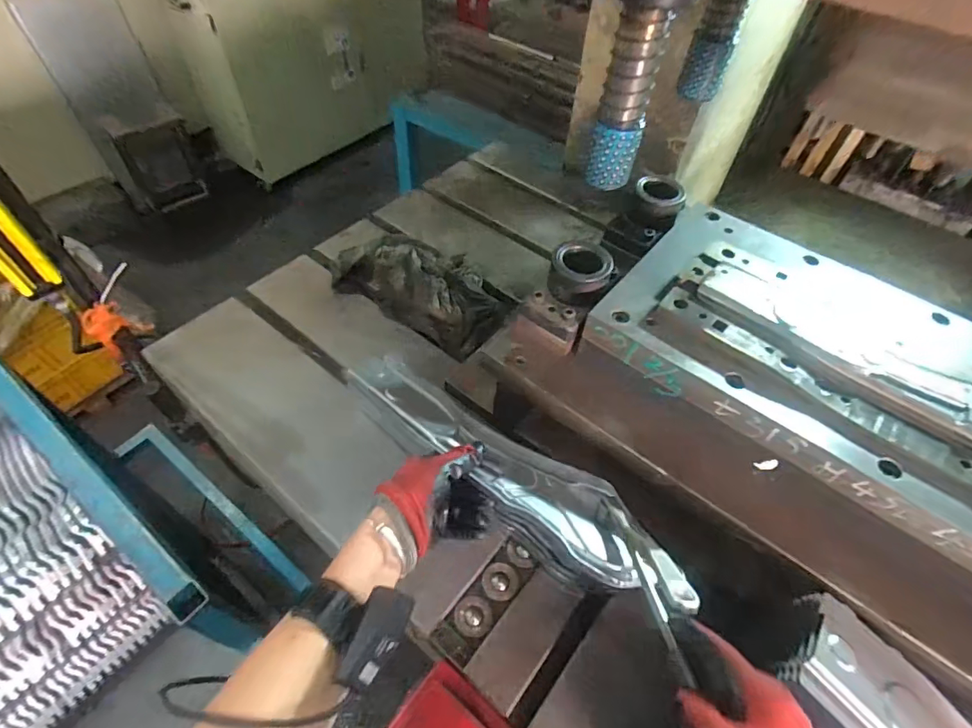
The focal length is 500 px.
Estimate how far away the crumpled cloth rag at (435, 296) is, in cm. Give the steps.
Endpoints: (343, 250), (493, 334)
True size ≈ 29.9 cm
Size in the image = √((493 - 343)² + (334 - 250)²) = 172 px
Depth = focal length × true size / size in the image = 500 × 29.9 / 172 = 86.9 cm
